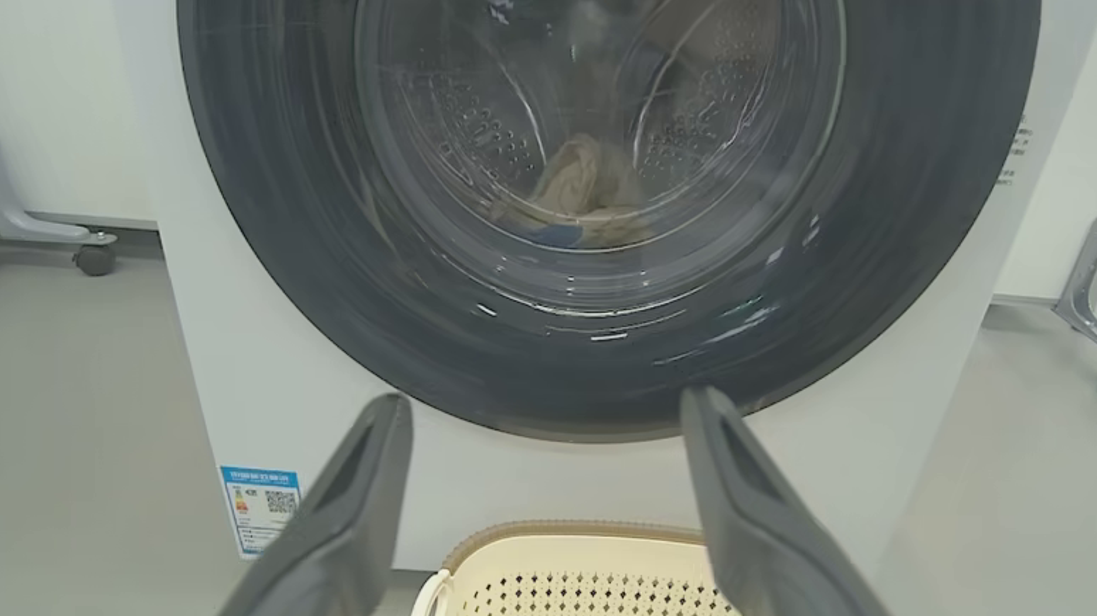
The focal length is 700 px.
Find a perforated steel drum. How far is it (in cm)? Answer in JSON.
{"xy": [491, 119], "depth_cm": 43.2}
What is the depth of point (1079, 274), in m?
1.072
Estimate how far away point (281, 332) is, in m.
0.472
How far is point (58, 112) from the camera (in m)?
0.942
